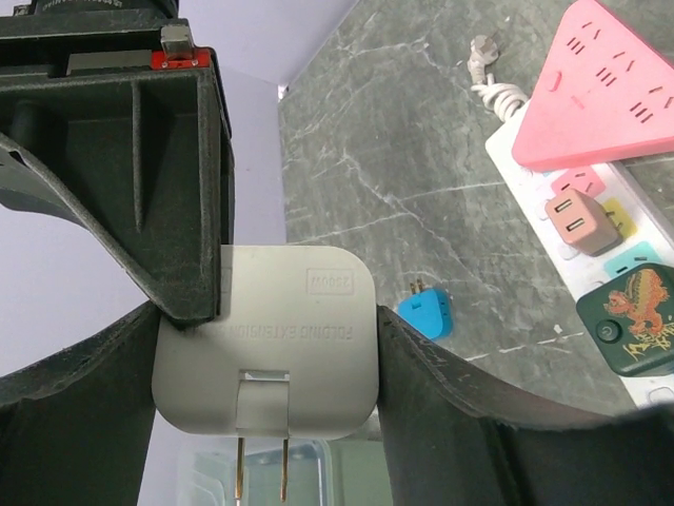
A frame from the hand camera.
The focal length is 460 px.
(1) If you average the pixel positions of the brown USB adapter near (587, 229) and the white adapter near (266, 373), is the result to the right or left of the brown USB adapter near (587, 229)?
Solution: Left.
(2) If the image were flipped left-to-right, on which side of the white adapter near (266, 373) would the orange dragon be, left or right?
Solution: Left.
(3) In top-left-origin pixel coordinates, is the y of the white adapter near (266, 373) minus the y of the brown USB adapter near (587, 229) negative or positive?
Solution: Positive.
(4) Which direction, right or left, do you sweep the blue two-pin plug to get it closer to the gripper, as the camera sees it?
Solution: Left.
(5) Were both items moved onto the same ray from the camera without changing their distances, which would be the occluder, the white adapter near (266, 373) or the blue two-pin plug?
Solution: The white adapter.
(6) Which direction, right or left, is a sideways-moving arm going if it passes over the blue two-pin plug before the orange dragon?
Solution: Right.
